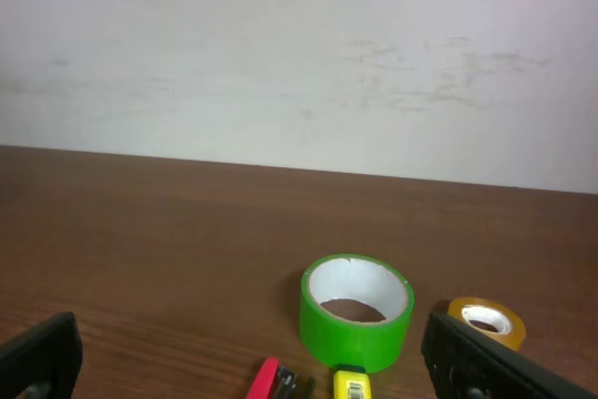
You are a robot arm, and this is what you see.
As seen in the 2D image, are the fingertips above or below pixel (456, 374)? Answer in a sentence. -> In the 2D image, the fingertips are above pixel (456, 374).
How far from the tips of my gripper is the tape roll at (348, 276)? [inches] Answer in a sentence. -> The distance separating the tape roll at (348, 276) from the fingertips is 10.1 inches.
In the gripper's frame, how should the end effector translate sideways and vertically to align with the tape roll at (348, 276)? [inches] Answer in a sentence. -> To center the tape roll at (348, 276) on the tool axis, the gripper moves 3.3 inches right and 5.2 inches down.
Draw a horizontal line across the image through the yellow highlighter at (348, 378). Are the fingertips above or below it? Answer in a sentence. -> In the image, the fingertips are above the yellow highlighter at (348, 378).
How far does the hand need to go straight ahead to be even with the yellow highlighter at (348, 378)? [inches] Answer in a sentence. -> The yellow highlighter at (348, 378) lies ahead of the gripper tips, along the gripper axis, by 4.3 inches.
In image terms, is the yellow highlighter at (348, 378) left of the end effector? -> Nope
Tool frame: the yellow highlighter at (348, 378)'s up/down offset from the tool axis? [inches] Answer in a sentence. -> The vertical component of the yellow highlighter at (348, 378)'s offset from the gripper axis, in the wrist image, is 6.1 inches down.
